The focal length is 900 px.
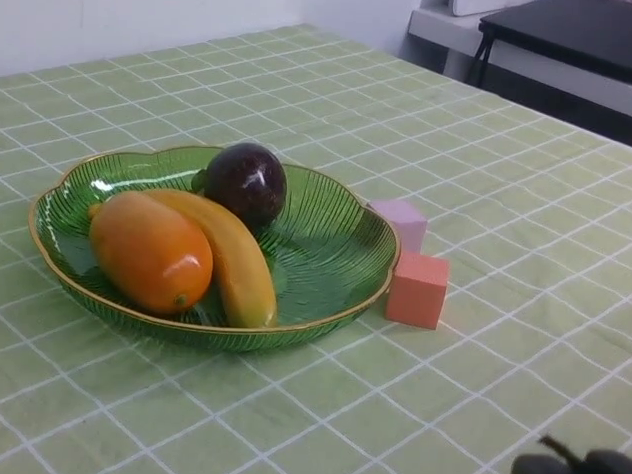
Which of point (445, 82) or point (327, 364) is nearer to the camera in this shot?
point (327, 364)

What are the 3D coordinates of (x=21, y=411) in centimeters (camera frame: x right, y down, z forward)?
(-16.2, 9.6, 48.0)

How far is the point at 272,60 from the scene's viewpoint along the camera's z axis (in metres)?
1.03

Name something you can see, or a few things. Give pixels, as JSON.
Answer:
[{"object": "plate", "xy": [341, 307]}]

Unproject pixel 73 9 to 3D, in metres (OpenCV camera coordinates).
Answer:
(-0.241, -0.227, 0.896)

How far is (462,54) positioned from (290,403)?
854 mm

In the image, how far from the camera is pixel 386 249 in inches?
24.71

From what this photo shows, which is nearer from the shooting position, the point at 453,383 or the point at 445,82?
the point at 453,383

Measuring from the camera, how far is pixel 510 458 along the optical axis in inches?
20.12

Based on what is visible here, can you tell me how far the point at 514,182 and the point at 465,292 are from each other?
0.690 ft

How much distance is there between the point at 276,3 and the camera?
1102 mm

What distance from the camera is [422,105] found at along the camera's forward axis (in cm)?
97.2

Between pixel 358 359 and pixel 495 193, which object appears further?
pixel 495 193

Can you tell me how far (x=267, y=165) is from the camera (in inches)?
25.61

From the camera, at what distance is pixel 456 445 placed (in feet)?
1.69

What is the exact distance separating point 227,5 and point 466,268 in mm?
508

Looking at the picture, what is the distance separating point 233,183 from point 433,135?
319 millimetres

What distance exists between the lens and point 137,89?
89.6cm
